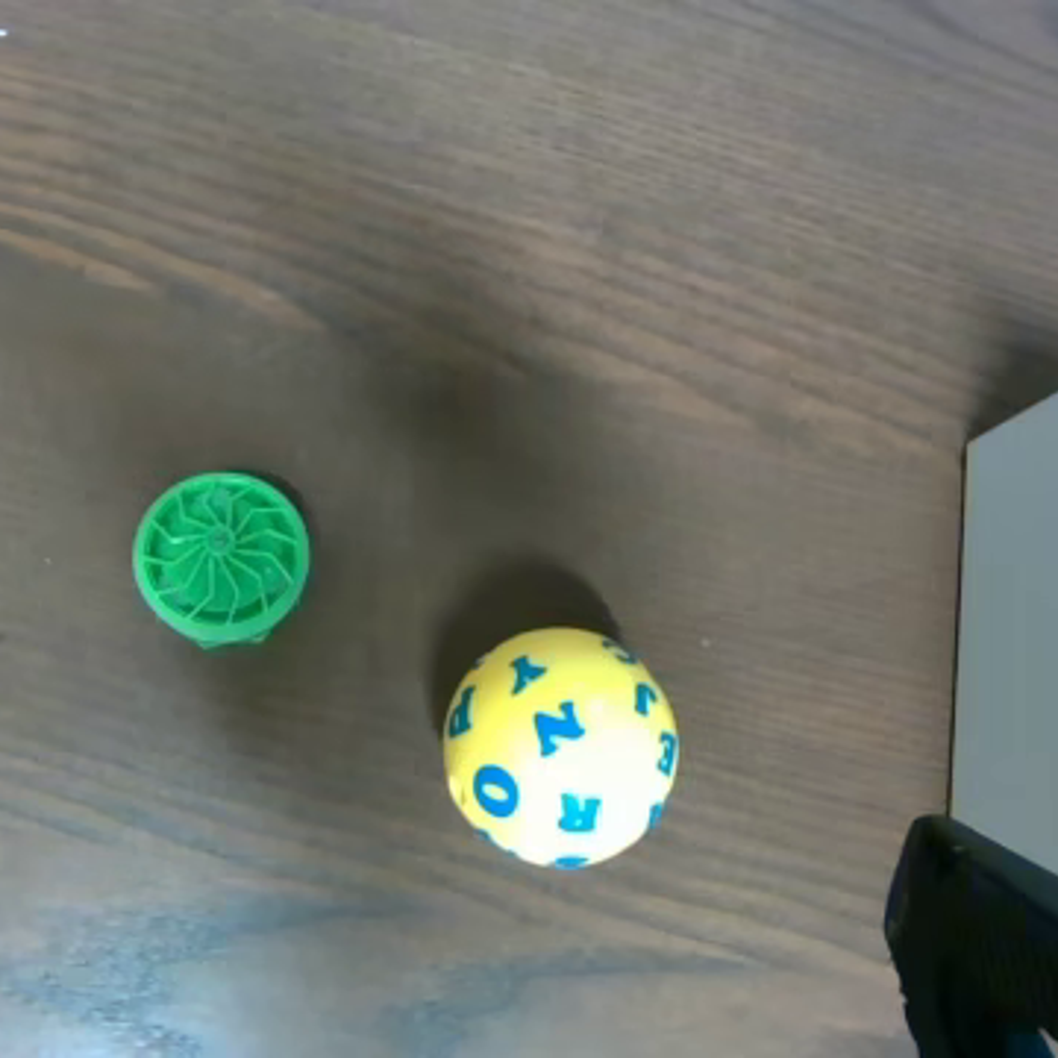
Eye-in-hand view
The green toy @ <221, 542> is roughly 5.1 centimetres across.
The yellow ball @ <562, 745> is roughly 6.2 centimetres across.
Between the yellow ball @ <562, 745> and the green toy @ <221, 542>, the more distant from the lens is the green toy.
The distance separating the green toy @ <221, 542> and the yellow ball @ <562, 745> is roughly 11.6 centimetres.
